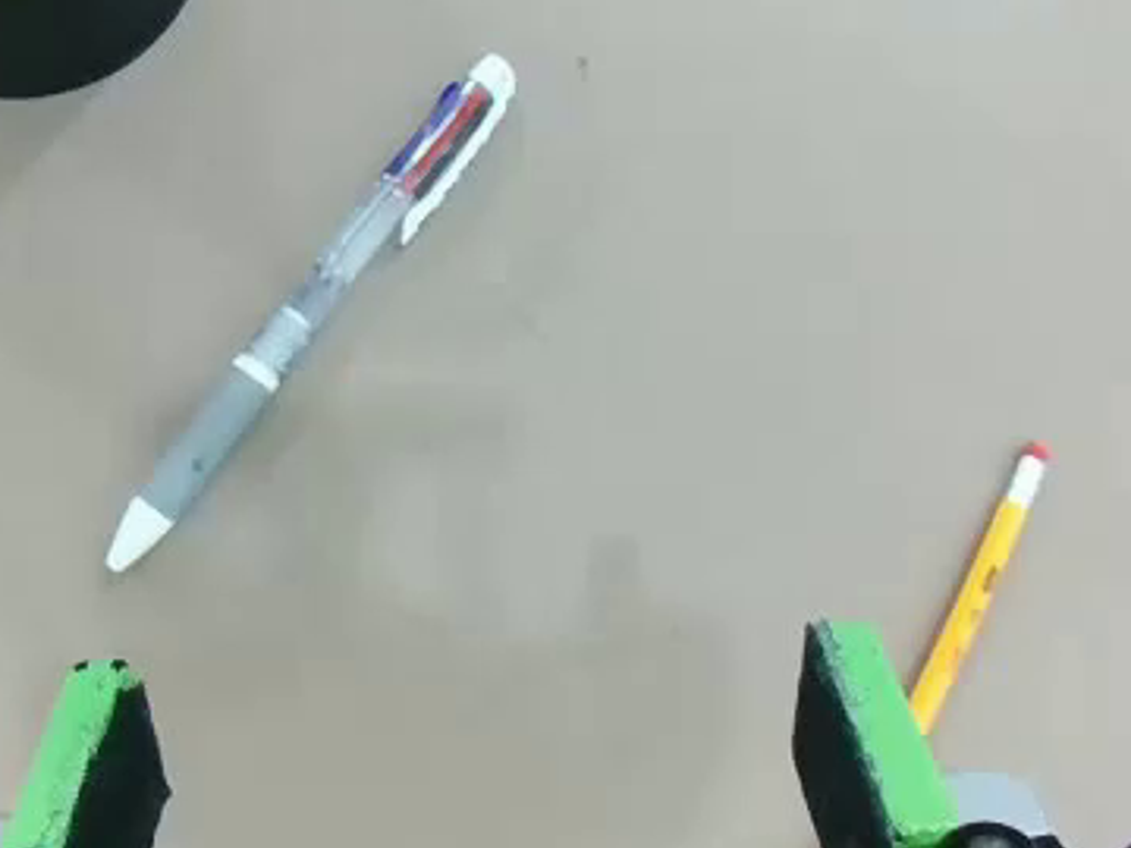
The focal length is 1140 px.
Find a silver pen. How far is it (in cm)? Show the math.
Location: (425, 171)
Endpoints: (110, 569), (508, 63)
Apparent span = sqrt((508 - 110)^2 + (569 - 63)^2) = 644 px
Real span ≈ 14.3 cm
Distance from the camera = focal length * real span / apparent span = 1140 * 14.3 / 644 = 25.3 cm
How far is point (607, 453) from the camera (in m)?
0.255
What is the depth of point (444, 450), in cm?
25.0
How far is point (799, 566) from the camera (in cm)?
26.0
